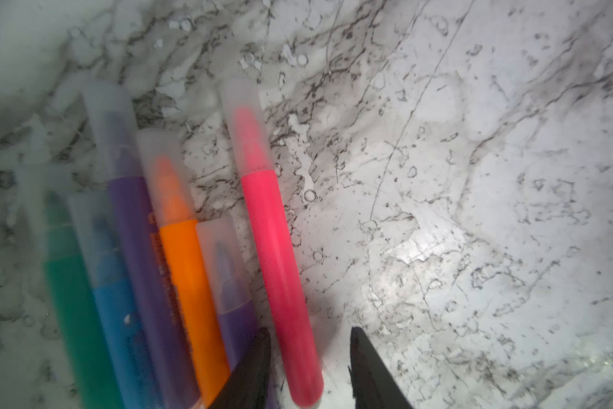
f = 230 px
Operator: Should the gripper go up or down in the onboard camera view so it's aimed squarely at the slim pink felt-tip pen @ 277,266?
Robot: Up.
